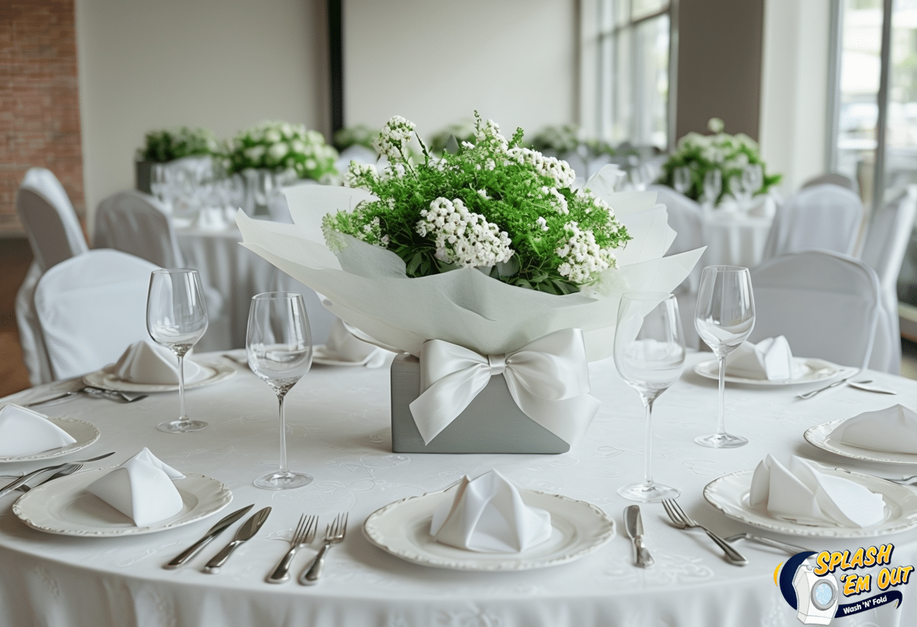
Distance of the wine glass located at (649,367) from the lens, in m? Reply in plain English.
The wine glass located at (649,367) sits about 1.51 m away.
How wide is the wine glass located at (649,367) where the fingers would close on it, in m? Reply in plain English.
Around 0.08 m across.
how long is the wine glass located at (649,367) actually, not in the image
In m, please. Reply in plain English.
0.23 m, roughly.
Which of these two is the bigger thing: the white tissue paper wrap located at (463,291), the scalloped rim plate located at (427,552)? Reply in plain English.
Probably the white tissue paper wrap.
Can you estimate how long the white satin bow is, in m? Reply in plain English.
Around 0.21 m, longest side.
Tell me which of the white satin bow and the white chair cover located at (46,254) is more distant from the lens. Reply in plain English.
The white chair cover is deeper.
